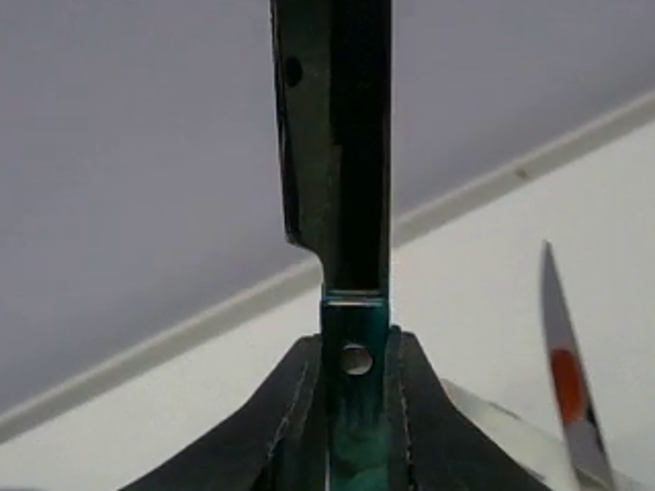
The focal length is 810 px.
Question: Find the distance between the spot at [340, 440] and the spot at [1, 91].
[1] 480 mm [2] 229 mm
Answer: 1

Question: Depth to the spot at [326, 86], please.
[1] 107 mm [2] 202 mm
Answer: 1

Question: What's the distance from my viewpoint to the spot at [330, 453]?
[1] 189 mm [2] 273 mm [3] 130 mm
Answer: 3

Question: Need depth of the spot at [1, 91] from the camera.
[1] 305 mm [2] 172 mm [3] 539 mm [4] 953 mm
Answer: 3

